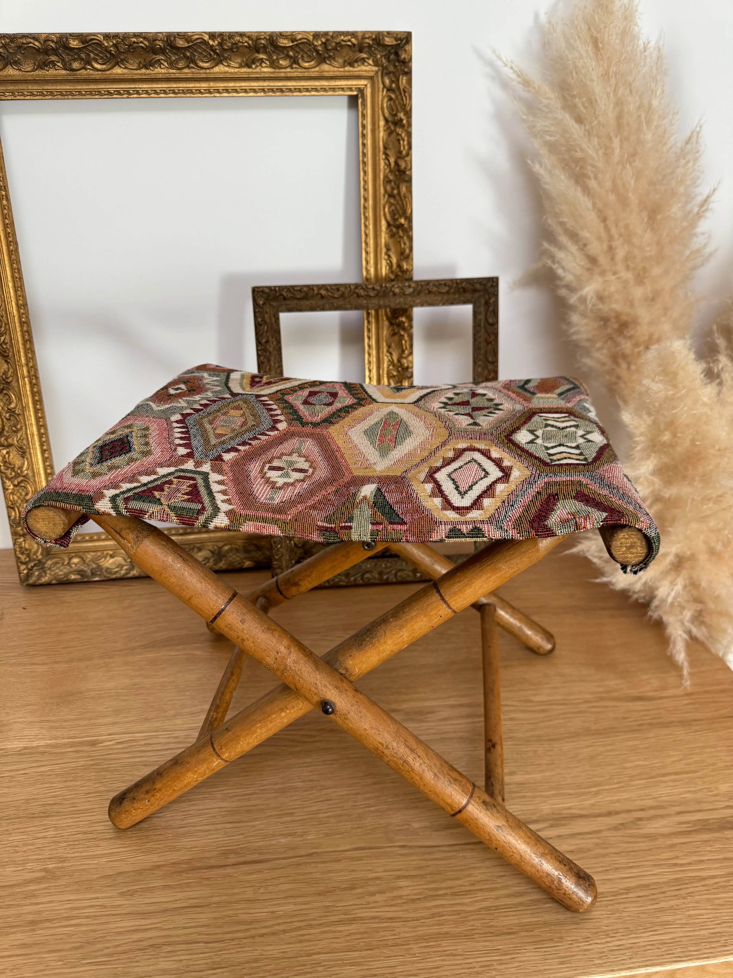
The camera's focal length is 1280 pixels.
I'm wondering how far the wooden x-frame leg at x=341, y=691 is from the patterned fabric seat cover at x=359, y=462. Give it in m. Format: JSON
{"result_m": 0.145}
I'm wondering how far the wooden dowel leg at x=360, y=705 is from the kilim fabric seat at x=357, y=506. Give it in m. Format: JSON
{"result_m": 0.138}
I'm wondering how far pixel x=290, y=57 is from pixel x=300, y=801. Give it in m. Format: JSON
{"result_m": 0.594}
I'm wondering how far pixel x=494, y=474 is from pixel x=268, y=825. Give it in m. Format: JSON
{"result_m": 0.302}
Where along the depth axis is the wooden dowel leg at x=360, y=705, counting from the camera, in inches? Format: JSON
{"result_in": 31.8}
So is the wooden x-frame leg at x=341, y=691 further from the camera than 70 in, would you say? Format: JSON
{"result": false}
